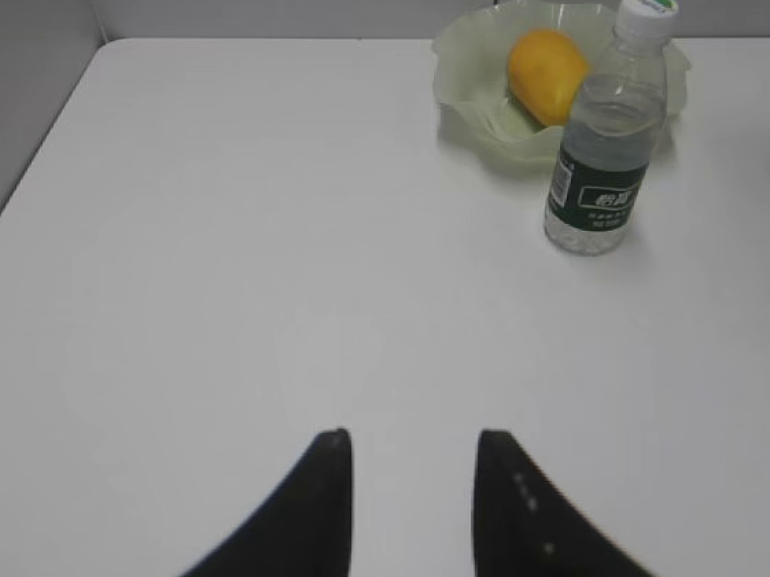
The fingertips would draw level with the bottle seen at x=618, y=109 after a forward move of 0.313 m.
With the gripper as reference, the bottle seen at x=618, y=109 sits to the right.
